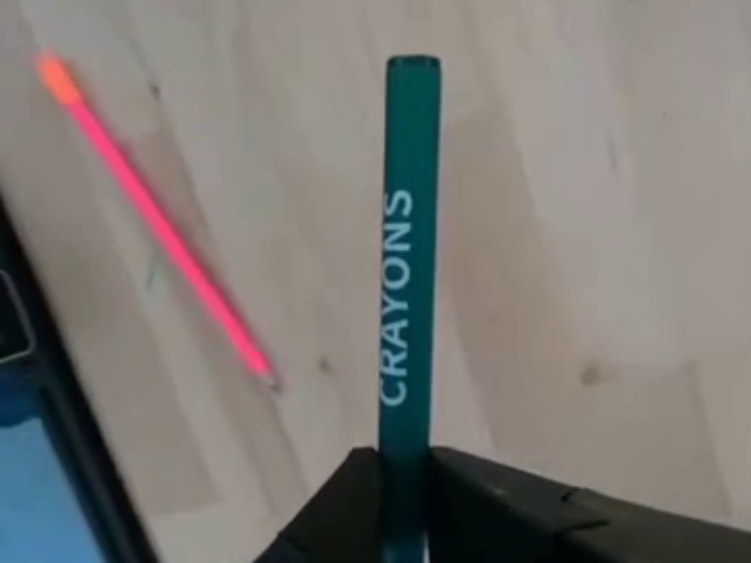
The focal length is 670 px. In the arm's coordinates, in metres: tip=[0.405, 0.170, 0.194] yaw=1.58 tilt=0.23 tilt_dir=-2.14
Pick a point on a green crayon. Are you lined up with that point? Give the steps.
Green crayon: pixel (400, 299)
Spot straight below the gripper: (417, 468)
Error right in the image ~ -0.002 m
Error up in the image ~ 0.029 m
Image right, in the arm's axes = (cos(yaw), sin(yaw)) = (cos(1.58), sin(1.58)) = (-0.009, 1.000)
Image up, in the arm's axes = (-sin(yaw), cos(yaw)) = (-1.000, -0.009)
Move = error right * image right + error up * image up = -0.002 * (-0.009, 1.000) + 0.029 * (-1.000, -0.009) = (-0.029, -0.002) m
Target = tip + move = (0.405, 0.170) + (-0.029, -0.002) = (0.376, 0.168) m
Distance to move = sqrt((-0.029)**2 + (-0.002)**2) = 0.029 m
Lined up (within 0.02 m)? 0.029 >= 0.02, so no
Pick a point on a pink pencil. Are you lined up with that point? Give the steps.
Pink pencil: pixel (156, 216)
Spot straight below the gripper: (417, 468)
Error right in the image ~ -0.143 m
Error up in the image ~ 0.035 m
Image right, in the arm's axes = (cos(yaw), sin(yaw)) = (cos(1.58), sin(1.58)) = (-0.009, 1.000)
Image up, in the arm's axes = (-sin(yaw), cos(yaw)) = (-1.000, -0.009)
Move = error right * image right + error up * image up = -0.143 * (-0.009, 1.000) + 0.035 * (-1.000, -0.009) = (-0.034, -0.143) m
Target = tip + move = (0.405, 0.170) + (-0.034, -0.143) = (0.371, 0.027) m
Distance to move = sqrt((-0.034)**2 + (-0.143)**2) = 0.147 m
Lined up (within 0.02 m)? 0.147 >= 0.02, so no
